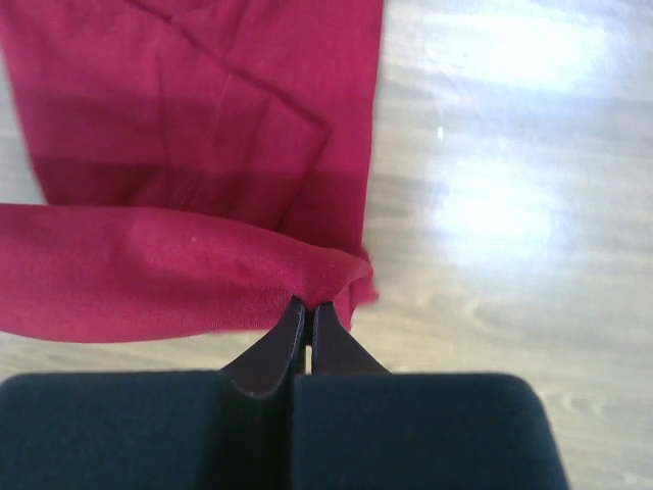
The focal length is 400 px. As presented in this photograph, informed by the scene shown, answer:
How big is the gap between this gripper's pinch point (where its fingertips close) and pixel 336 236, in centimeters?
12.6

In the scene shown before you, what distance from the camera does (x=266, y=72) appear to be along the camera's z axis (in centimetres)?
23.2

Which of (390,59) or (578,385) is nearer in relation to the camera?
(390,59)

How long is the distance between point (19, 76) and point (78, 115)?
1.61 inches

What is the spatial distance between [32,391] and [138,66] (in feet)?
0.85

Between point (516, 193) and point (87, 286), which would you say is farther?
point (516, 193)

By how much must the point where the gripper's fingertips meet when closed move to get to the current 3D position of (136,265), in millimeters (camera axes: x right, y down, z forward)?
(-69, -12, 5)

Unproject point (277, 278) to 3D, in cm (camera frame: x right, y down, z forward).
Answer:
(-1.9, 1.1, 14.4)

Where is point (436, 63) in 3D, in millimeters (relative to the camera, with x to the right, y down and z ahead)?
(59, -102, 221)

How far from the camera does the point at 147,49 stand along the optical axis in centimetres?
23.7

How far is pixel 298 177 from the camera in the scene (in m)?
0.26

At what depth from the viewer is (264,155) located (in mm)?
253

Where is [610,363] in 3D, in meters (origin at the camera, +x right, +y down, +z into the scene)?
(0.209, 0.087, 0.293)

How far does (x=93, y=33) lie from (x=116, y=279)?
0.17 metres

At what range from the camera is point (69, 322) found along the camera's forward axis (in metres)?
0.17

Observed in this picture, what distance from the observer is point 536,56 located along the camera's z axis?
212mm

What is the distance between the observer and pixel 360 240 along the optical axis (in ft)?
0.90

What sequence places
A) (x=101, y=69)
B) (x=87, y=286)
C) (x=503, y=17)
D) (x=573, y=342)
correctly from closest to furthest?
(x=87, y=286) < (x=503, y=17) < (x=101, y=69) < (x=573, y=342)

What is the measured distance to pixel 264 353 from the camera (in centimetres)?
8.9

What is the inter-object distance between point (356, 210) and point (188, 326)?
13.9 cm

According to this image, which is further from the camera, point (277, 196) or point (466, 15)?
point (277, 196)

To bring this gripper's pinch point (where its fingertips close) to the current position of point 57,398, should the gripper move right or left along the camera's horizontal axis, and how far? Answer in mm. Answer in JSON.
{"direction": "left", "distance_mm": 16}

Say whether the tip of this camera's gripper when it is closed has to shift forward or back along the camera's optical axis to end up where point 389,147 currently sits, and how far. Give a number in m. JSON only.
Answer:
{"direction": "forward", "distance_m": 0.097}

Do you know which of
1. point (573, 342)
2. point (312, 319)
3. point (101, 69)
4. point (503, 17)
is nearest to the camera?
point (312, 319)

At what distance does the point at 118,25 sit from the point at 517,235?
0.910ft

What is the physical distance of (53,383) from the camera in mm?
34

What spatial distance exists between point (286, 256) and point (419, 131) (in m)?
0.14
